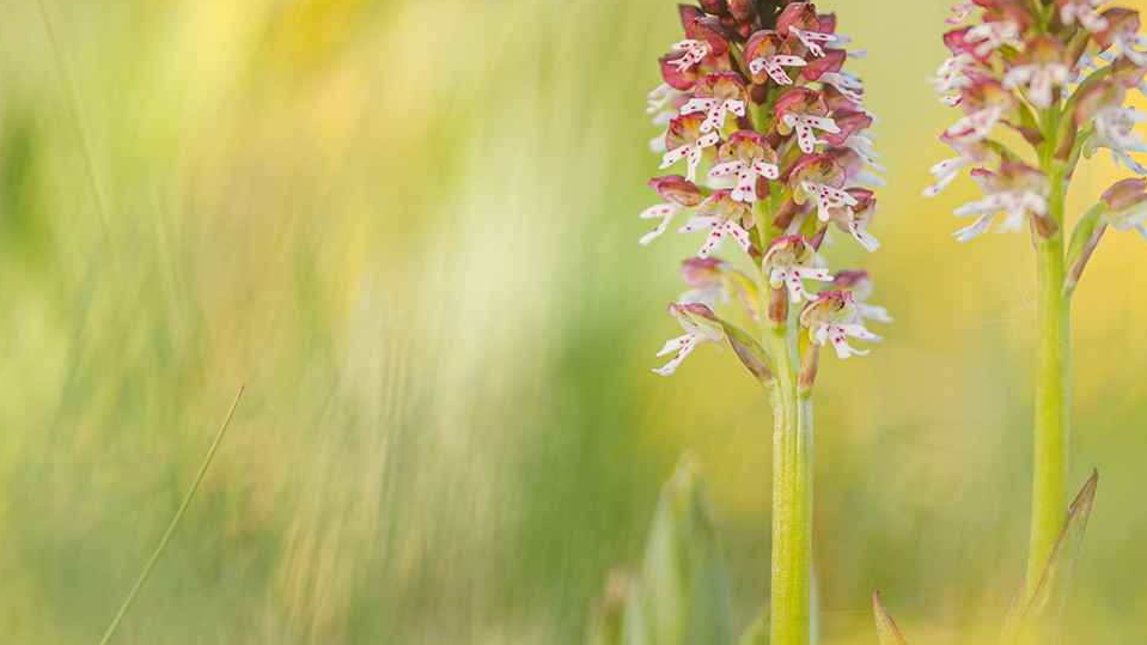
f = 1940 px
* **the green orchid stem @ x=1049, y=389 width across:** 0.3 cm.
